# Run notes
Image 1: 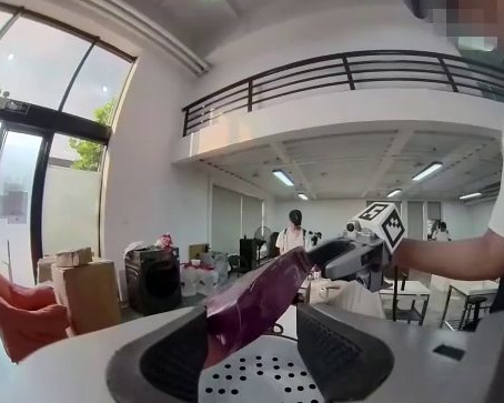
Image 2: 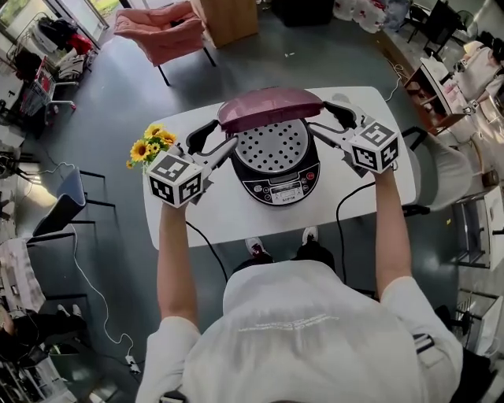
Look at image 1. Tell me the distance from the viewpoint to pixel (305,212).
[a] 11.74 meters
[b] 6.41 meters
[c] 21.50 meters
[b]
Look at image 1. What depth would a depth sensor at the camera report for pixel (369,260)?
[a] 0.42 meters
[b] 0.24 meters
[b]
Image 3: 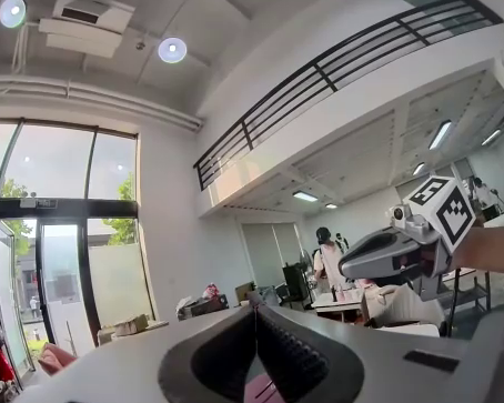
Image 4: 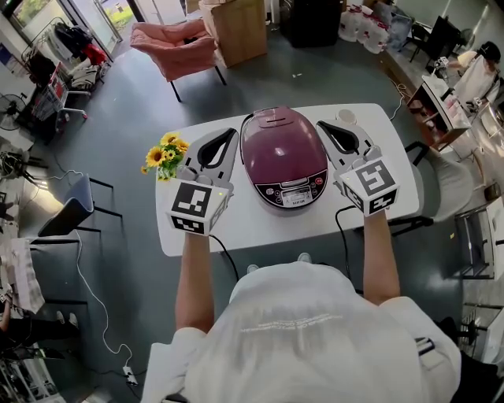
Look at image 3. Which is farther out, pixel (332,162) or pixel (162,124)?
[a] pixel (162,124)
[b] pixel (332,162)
[a]
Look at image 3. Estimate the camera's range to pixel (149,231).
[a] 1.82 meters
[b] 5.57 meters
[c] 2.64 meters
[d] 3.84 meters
[c]
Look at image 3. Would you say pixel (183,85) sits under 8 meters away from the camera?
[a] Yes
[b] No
[a]
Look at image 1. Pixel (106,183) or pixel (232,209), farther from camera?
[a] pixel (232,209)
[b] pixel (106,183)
[a]
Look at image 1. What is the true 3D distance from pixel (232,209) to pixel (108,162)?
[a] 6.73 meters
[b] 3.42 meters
[b]
